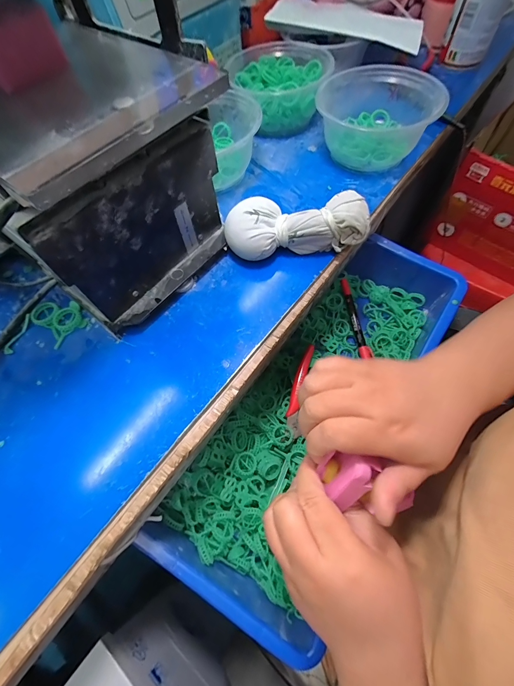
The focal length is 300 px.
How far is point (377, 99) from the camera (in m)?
0.317
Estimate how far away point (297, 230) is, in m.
0.272
